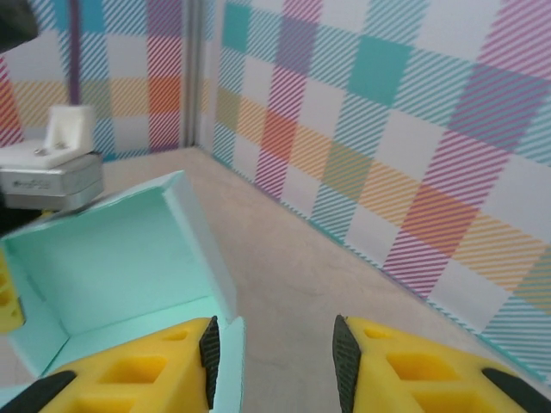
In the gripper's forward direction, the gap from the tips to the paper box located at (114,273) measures 137 millimeters.
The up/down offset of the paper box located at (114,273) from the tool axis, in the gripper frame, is 84 millimeters down.
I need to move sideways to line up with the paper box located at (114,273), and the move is 121 millimeters left.
